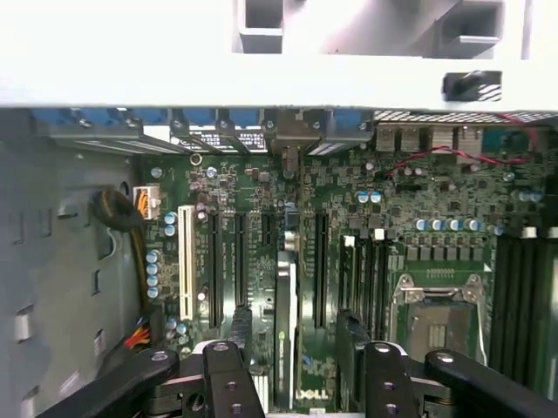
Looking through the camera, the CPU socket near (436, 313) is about 27.1 centimeters away.
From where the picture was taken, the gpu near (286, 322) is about 19.7 centimeters away.
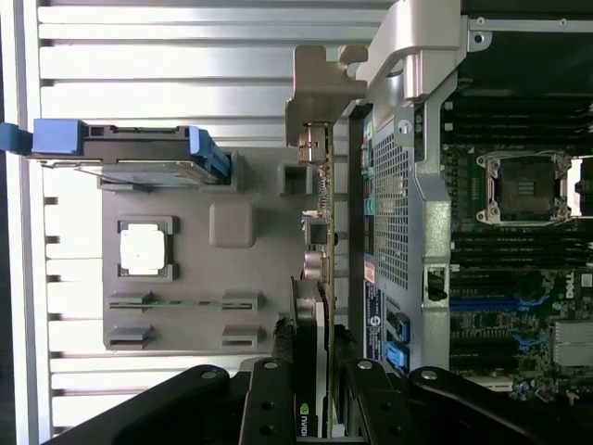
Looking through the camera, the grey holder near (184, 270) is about 37.2 centimeters away.
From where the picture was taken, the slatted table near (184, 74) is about 37.4 centimeters away.
